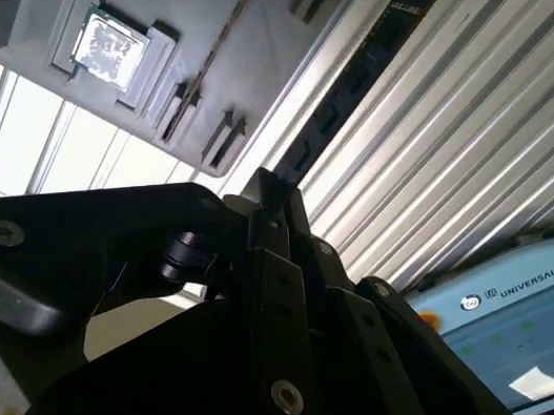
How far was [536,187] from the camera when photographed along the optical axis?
0.338 meters

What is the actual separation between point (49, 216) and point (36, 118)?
243 mm

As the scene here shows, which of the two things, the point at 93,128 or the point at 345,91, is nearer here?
the point at 345,91

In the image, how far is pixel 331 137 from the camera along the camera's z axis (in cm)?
13.9

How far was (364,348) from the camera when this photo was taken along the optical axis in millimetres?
80

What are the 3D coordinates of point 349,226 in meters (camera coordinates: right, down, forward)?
(0.059, 0.016, 0.345)

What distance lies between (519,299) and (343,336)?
0.339 metres

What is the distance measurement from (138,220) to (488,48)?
0.275 metres

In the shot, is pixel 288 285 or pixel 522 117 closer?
pixel 288 285

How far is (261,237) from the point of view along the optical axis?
0.350ft

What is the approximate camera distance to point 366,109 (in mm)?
294

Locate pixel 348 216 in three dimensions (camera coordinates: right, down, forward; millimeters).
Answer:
(58, 8, 340)

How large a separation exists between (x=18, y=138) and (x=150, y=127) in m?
0.098

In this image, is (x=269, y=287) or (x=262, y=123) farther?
(x=262, y=123)

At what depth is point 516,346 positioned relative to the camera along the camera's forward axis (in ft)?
1.279

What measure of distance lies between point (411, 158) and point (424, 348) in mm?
237

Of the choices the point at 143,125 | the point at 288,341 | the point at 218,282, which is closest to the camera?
the point at 288,341

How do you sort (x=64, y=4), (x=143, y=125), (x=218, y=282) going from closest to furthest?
(x=218, y=282) → (x=64, y=4) → (x=143, y=125)

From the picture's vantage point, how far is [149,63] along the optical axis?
250 millimetres

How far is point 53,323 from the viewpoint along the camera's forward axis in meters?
0.063

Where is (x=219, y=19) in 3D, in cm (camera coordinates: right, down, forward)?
(-3.5, -11.3, 24.8)

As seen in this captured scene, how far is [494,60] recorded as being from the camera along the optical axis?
28.3 centimetres

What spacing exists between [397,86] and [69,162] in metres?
0.239
